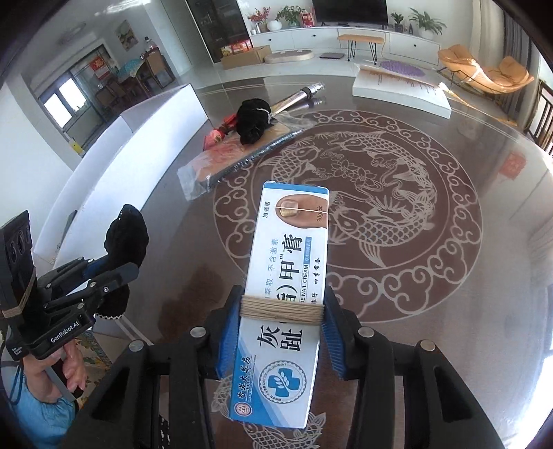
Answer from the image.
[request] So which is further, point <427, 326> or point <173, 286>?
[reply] Point <173, 286>.
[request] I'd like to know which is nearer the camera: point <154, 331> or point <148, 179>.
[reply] Point <154, 331>.
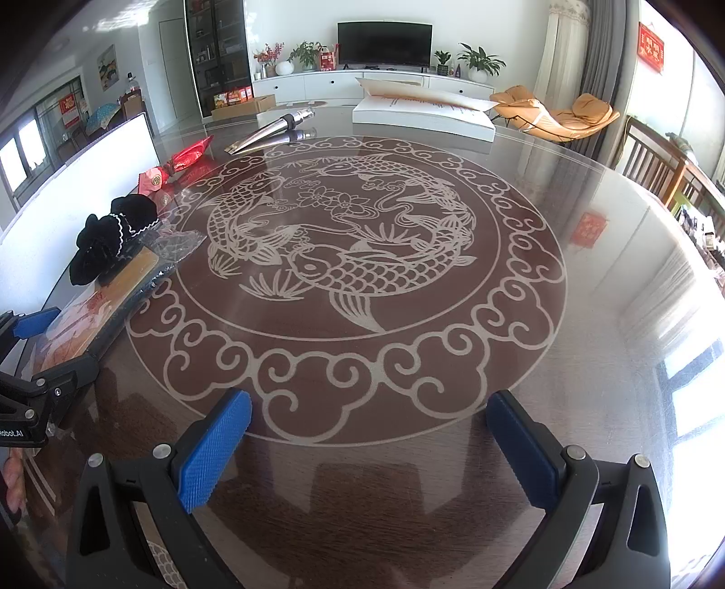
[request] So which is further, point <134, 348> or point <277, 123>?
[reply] Point <277, 123>.
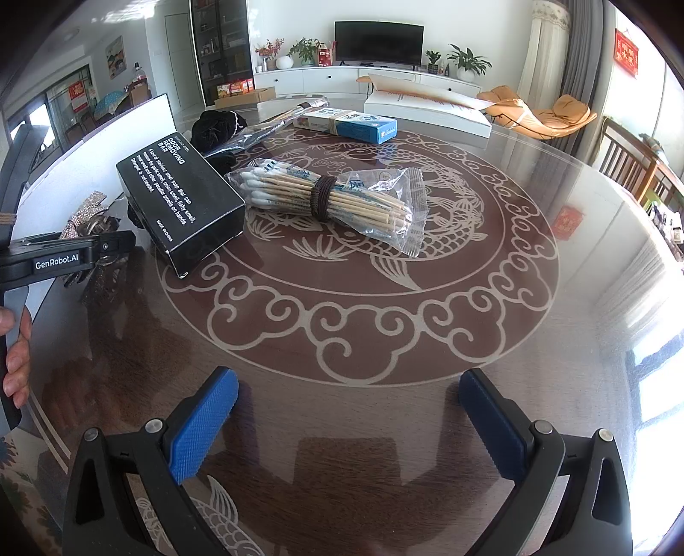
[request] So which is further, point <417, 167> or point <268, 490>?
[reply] Point <417, 167>.
